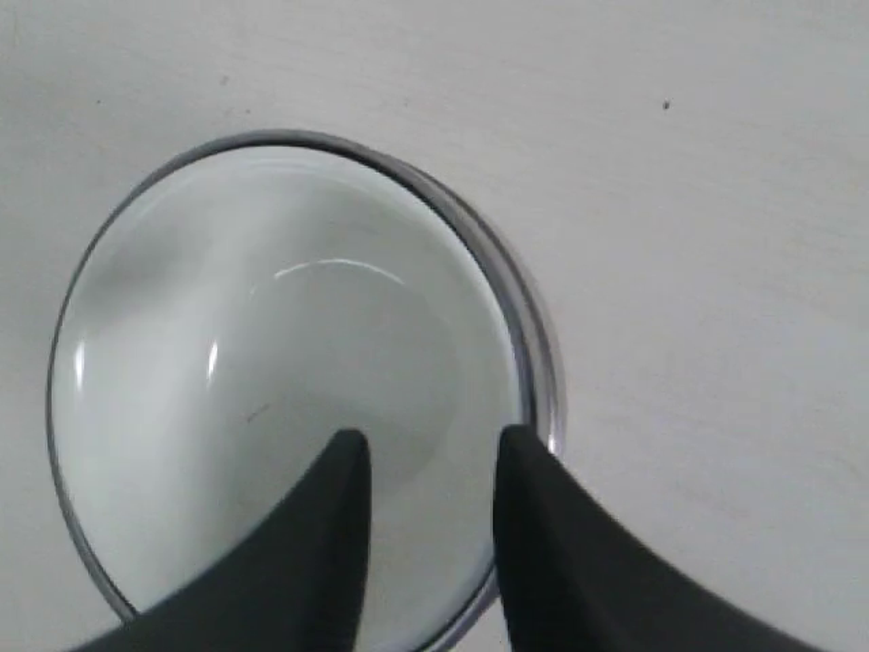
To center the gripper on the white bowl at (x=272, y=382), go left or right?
Left

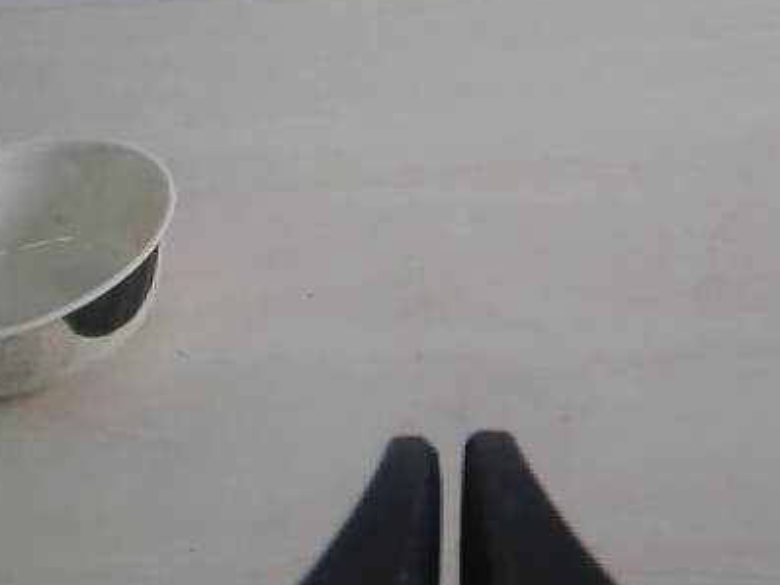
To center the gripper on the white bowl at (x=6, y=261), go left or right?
Left

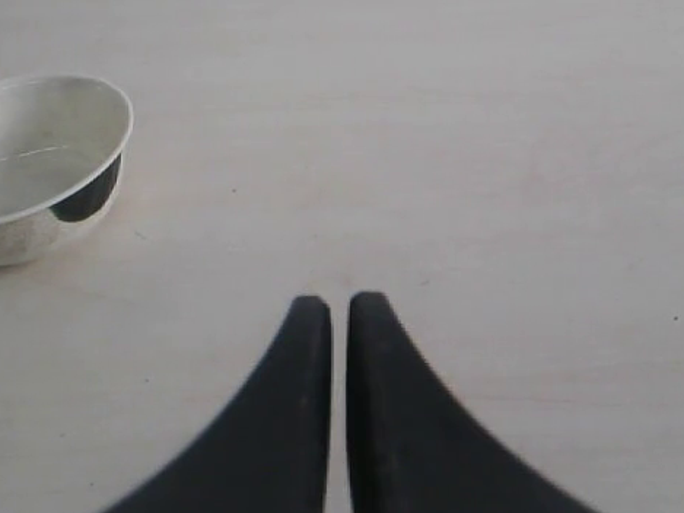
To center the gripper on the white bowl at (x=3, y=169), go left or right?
Left

